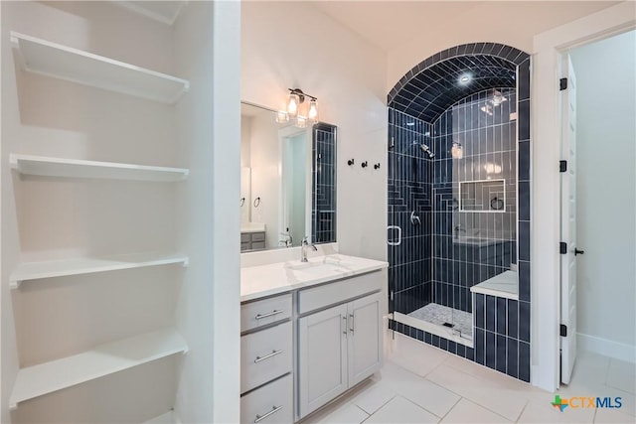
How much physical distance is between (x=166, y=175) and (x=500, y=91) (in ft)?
11.3

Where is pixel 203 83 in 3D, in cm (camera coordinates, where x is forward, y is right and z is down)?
(115, -47, -52)

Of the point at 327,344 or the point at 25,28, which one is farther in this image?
the point at 327,344

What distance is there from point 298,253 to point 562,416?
6.53 ft

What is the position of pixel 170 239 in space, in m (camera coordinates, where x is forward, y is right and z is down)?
(1.48, -0.77, 0.14)

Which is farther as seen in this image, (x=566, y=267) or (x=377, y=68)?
(x=377, y=68)

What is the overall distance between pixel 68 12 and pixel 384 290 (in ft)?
9.66

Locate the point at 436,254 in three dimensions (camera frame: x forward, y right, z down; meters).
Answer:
(3.69, 1.54, 0.55)

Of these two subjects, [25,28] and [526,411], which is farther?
[526,411]

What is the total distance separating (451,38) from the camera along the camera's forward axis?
8.36 ft

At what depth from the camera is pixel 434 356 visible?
98.4 inches

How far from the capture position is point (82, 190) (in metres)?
1.26

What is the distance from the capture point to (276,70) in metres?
2.10

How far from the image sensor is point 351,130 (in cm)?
264

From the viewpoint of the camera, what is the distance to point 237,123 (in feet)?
3.77

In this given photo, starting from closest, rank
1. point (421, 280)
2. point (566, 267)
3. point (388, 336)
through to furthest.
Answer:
point (566, 267)
point (388, 336)
point (421, 280)

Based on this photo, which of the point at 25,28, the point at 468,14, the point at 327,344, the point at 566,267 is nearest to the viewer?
the point at 25,28

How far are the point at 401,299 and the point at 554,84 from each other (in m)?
2.33

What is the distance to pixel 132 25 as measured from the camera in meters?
1.38

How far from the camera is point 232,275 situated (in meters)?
1.15

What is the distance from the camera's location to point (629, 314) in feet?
7.89

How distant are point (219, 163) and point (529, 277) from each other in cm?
231

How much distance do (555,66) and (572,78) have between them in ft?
1.30
